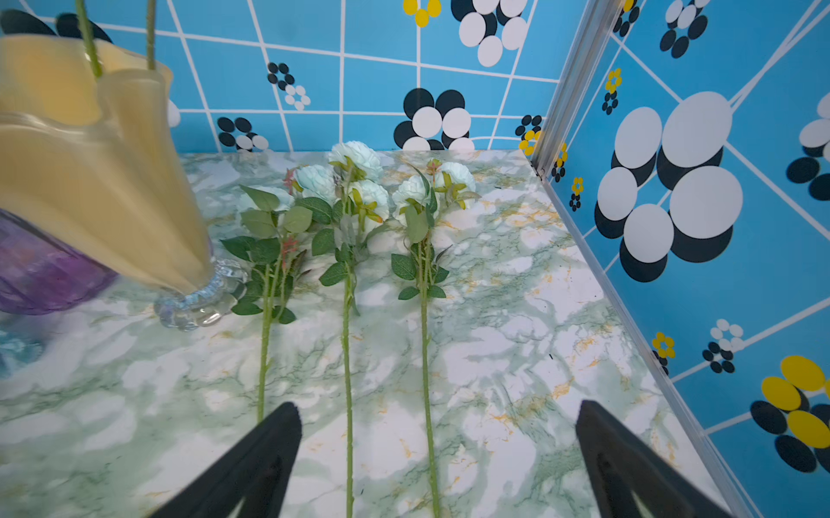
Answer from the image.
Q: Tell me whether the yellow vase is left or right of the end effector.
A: left
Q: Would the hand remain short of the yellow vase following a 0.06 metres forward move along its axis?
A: yes
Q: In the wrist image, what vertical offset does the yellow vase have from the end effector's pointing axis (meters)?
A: up: 0.045 metres
